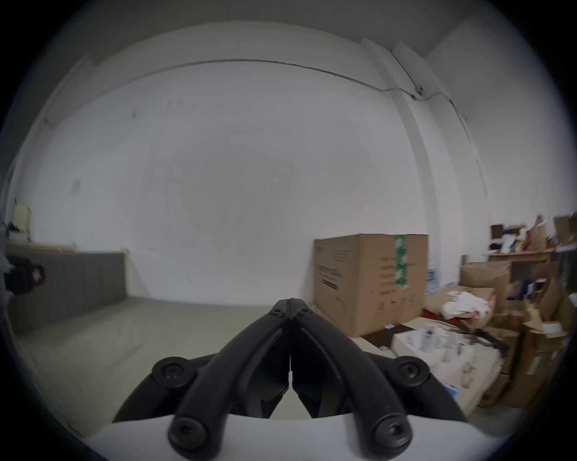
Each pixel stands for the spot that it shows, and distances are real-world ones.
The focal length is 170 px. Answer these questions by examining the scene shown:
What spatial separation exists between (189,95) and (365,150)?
6.403 ft

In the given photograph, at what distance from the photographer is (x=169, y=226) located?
3.537 feet

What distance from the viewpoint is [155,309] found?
873mm

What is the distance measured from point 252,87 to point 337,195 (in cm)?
146.0

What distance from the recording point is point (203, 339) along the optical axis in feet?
2.077

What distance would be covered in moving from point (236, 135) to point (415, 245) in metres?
1.523

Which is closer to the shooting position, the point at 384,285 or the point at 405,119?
the point at 384,285

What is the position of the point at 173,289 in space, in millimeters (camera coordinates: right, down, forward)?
(-842, 429, 1027)

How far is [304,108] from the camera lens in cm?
142.1

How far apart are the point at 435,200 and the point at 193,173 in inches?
100.50

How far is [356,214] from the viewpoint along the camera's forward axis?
4.502 ft

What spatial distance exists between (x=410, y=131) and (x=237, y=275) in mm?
2739

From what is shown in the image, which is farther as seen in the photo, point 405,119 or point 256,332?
point 405,119

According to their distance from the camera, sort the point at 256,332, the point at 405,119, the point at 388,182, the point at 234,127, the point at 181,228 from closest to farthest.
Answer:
the point at 256,332
the point at 181,228
the point at 234,127
the point at 388,182
the point at 405,119

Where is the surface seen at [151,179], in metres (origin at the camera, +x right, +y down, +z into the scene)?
(-1.145, -0.433, 1.080)

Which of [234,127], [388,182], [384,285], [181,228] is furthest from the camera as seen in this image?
[388,182]

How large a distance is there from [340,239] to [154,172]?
1515 mm

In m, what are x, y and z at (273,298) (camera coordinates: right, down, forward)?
(-0.108, 0.488, 1.167)

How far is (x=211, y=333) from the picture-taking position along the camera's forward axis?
714mm

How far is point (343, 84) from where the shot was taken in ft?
5.262

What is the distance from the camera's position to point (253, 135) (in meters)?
1.289

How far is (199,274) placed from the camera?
1.083 m

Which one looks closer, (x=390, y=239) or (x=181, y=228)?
(x=390, y=239)
